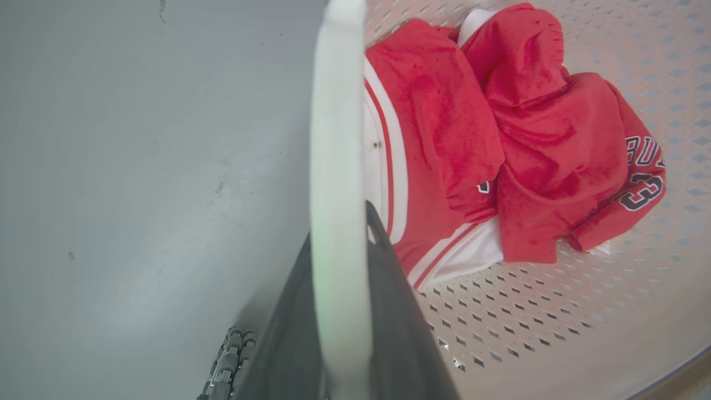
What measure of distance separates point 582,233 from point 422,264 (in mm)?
130

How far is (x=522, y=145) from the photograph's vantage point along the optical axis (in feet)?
0.648

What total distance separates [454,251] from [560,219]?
0.087 meters

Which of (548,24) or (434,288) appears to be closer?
(548,24)

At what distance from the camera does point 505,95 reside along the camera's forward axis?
7.38 inches

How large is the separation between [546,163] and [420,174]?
0.091 meters

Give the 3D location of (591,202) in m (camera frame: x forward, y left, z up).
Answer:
(0.203, -0.182, -0.008)

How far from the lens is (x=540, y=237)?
9.09 inches

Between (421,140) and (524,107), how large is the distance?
74mm

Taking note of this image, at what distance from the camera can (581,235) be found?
21.5 cm

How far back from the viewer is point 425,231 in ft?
0.729

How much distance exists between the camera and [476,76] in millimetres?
205

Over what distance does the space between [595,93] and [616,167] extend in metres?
0.057

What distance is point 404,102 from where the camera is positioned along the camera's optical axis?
0.208 metres

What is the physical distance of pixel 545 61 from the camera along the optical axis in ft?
0.562

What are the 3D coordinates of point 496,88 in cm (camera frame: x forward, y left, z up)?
(19.1, -10.1, 7.3)

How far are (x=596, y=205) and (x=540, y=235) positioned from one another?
0.046 m

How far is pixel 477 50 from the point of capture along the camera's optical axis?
196 mm

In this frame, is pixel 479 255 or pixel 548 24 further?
pixel 479 255

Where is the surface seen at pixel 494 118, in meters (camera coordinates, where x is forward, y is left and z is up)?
(0.195, -0.101, 0.053)
